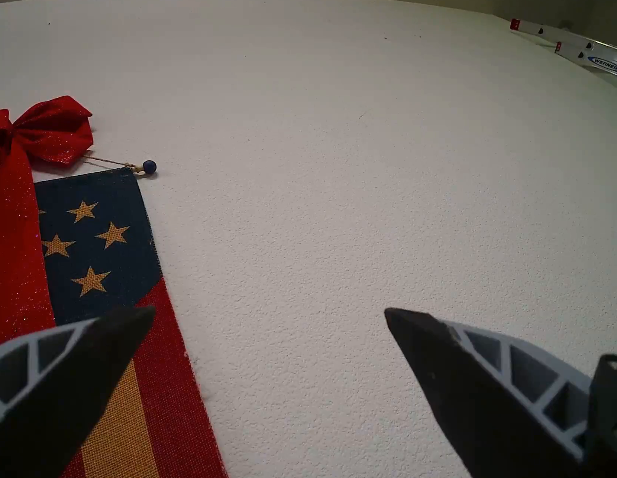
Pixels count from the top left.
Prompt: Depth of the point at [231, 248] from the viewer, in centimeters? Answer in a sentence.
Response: The camera is separated from the point at [231, 248] by 40.9 centimeters.

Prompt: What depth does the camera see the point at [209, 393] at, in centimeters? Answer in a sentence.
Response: The point at [209, 393] is at a depth of 29.0 centimeters.

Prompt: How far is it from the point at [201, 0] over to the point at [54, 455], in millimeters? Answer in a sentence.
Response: The segment joining the point at [201, 0] and the point at [54, 455] has a length of 1607 millimeters.

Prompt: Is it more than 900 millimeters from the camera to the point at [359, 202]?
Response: No.

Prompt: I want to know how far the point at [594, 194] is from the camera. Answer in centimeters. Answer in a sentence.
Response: Relative to the camera, the point at [594, 194] sits at a depth of 68.0 centimeters.

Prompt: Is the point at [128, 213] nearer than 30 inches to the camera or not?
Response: Yes.

